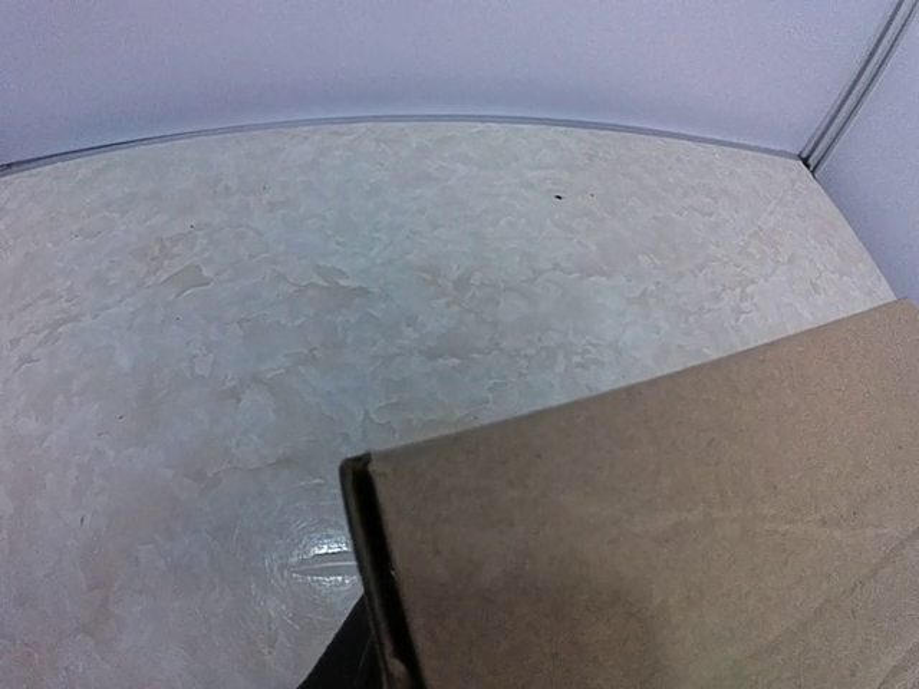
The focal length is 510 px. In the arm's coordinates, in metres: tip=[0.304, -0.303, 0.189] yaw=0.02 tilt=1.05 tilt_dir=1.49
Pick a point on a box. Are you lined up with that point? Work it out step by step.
Box: pixel (704, 524)
Where the gripper would land if lowered vertically: (467, 596)
Gap right in the picture: about 0.028 m
Gap up in the picture: about 0.004 m
Picture right, in the arm's axes = (cos(yaw), sin(yaw)) = (cos(0.02), sin(0.02)) = (1.000, 0.020)
Picture up, in the arm's axes = (-sin(yaw), cos(yaw)) = (-0.020, 1.000)
Move = gap right * picture right + gap up * picture up = 0.028 * (1.000, 0.020) + 0.004 * (-0.020, 1.000) = (0.028, 0.005) m
Target = tip + move = (0.304, -0.303) + (0.028, 0.005) = (0.332, -0.298) m
Distance to move = sqrt(0.028^2 + 0.005^2) = 0.028 m
Lined up (within 0.02 m)? 0.028 >= 0.02, so no
